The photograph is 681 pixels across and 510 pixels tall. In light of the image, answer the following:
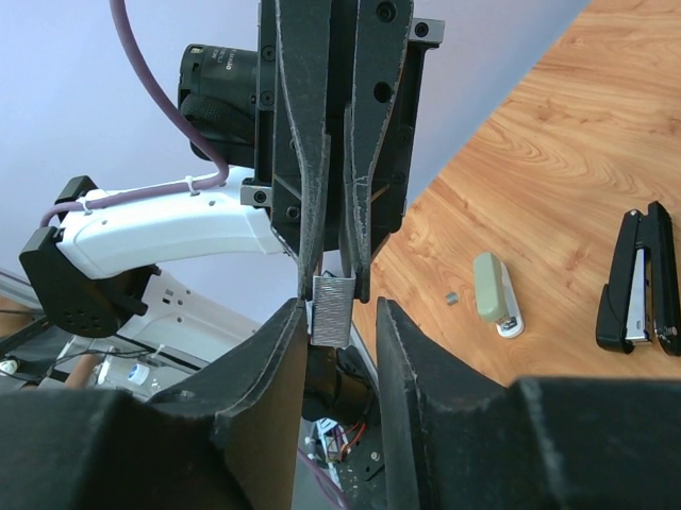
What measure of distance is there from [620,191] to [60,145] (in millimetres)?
735

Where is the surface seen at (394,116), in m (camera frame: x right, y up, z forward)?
(0.023, 0.060, 0.195)

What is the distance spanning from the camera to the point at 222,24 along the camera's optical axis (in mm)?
638

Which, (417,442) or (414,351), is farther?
(414,351)

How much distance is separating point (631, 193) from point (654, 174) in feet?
0.096

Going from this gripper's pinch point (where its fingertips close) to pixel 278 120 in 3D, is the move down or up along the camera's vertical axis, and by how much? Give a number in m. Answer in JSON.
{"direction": "up", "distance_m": 0.074}

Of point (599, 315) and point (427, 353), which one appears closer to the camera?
point (427, 353)

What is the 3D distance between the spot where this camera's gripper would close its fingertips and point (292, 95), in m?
0.078

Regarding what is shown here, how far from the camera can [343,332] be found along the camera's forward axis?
14.5cm

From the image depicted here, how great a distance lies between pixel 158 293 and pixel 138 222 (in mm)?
120

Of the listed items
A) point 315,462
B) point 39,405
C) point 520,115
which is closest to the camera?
point 39,405

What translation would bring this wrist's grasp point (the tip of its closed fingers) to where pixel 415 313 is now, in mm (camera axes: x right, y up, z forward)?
(113, -67, 505)

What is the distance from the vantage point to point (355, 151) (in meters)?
0.157

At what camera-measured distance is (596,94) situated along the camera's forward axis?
607mm

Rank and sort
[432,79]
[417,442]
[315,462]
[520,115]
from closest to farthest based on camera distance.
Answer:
1. [417,442]
2. [315,462]
3. [520,115]
4. [432,79]

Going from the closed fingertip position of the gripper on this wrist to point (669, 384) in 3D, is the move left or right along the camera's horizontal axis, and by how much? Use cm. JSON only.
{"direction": "right", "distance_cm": 3.0}

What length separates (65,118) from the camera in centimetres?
63.4

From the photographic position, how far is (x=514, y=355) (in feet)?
1.666

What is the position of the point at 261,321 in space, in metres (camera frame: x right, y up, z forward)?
(-0.156, -0.132, 0.904)

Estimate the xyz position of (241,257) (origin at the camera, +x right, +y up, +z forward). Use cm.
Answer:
(-18.0, -0.5, 82.7)

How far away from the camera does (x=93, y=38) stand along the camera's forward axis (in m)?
0.598

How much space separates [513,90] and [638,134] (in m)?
0.259

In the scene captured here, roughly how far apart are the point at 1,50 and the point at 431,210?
0.635 m

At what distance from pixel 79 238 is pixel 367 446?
421 mm

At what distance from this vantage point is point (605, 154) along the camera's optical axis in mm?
548

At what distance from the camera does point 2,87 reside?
23.50 inches

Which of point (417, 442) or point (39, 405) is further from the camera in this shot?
point (417, 442)
